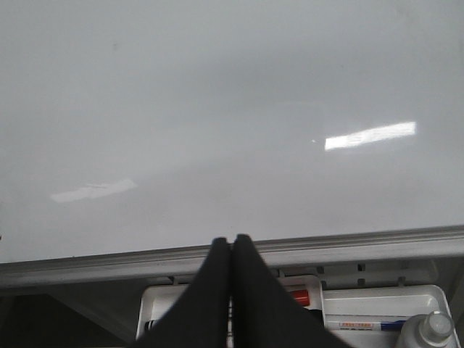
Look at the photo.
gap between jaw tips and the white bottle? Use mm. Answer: 226 mm away.
